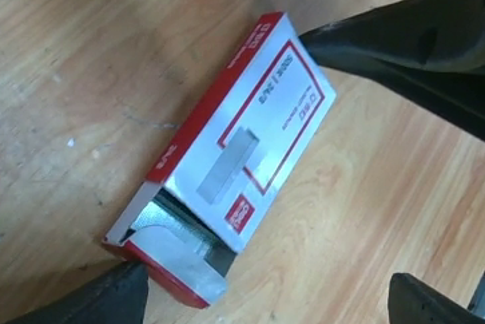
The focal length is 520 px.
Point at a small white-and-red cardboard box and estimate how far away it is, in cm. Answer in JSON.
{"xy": [206, 194], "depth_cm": 15.1}
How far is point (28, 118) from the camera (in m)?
0.124
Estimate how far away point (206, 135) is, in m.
0.149
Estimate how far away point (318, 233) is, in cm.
21.3
